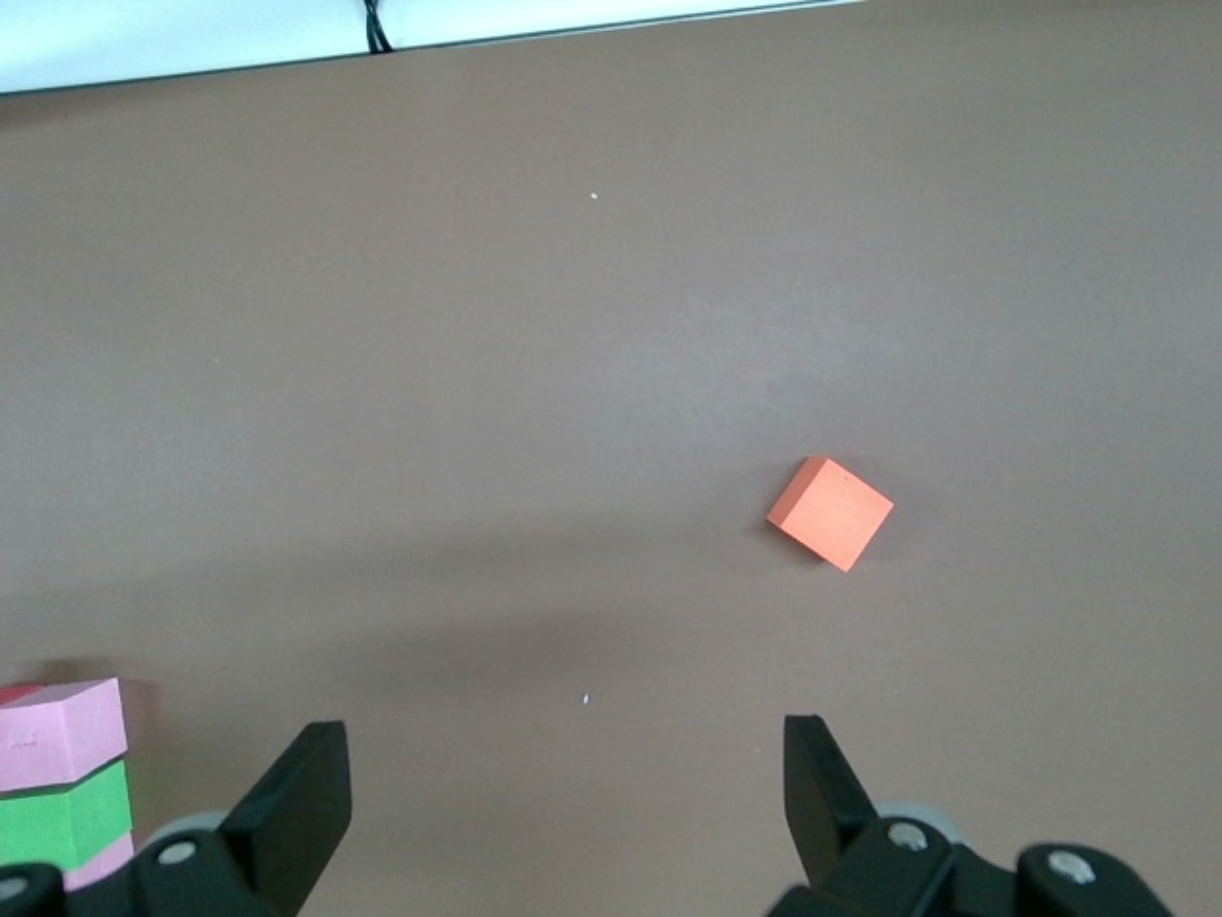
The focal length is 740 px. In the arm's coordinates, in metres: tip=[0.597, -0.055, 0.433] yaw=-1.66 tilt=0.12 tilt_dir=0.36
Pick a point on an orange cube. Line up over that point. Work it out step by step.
Orange cube: pixel (829, 507)
Where the gripper would land: (625, 530)
Error right in the image ≈ 0.150 m
Error up in the image ≈ 0.020 m
Image right, in the arm's axes = (cos(yaw), sin(yaw)) = (cos(-1.66), sin(-1.66)) = (-0.089, -0.996)
Image up, in the arm's axes = (-sin(yaw), cos(yaw)) = (0.996, -0.089)
Move = error right × image right + error up × image up = 0.150 × (-0.089, -0.996) + 0.020 × (0.996, -0.089) = (0.007, -0.151) m
Target = tip + move = (0.597, -0.055) + (0.007, -0.151) = (0.604, -0.206) m
Length of the move = √(0.007² + (-0.151)²) = 0.151 m
Lined up before the move (within 0.02 m)? 0.151 ≥ 0.02, so no
